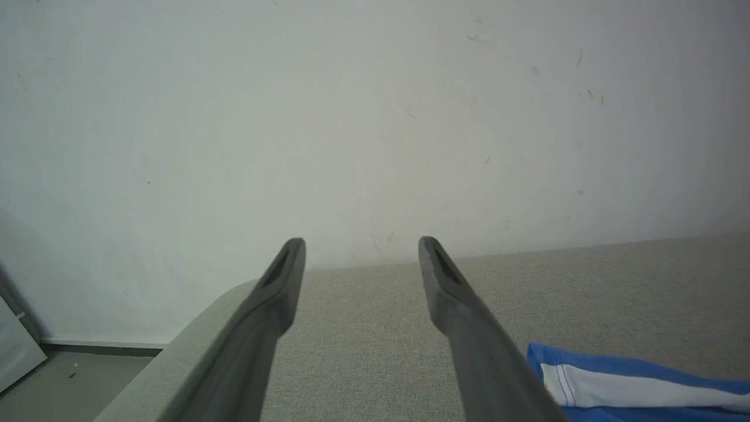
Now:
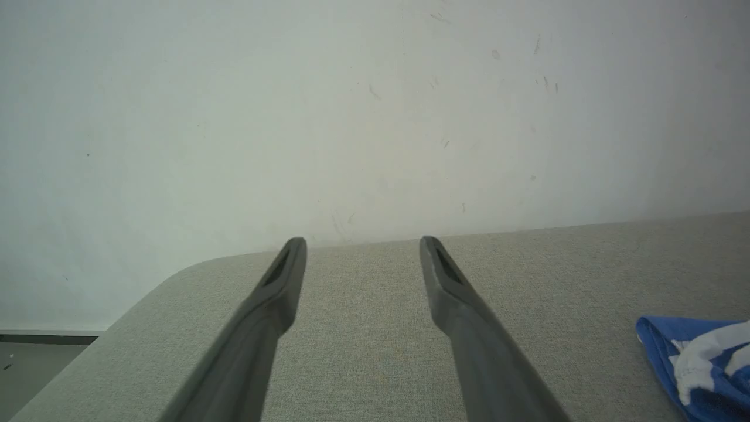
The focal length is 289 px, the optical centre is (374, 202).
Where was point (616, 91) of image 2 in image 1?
[667, 100]
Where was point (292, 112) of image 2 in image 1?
[333, 137]
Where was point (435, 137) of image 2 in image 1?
[475, 155]
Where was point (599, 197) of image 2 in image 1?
[656, 211]
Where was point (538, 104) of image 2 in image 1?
[583, 117]
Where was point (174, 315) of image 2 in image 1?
hidden
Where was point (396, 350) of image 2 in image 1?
[448, 377]
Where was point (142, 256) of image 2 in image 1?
[196, 274]
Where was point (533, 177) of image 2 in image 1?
[581, 192]
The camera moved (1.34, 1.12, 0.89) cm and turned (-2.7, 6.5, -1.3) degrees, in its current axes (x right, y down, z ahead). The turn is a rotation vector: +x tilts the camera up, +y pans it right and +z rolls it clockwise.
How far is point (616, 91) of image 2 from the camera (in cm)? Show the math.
In image 1: (667, 100)
Lens distortion: too large to triangulate
Depth by eye ≈ 43.9 cm
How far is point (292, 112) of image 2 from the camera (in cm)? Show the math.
In image 1: (333, 137)
Lens distortion: small
Without the rotation = (333, 137) rotated by (2.7, -6.5, 1.3) degrees = (300, 120)
Parallax in x = 300 - 292 = 8 px, too small to triangulate
Depth by eye ≈ 51.0 cm
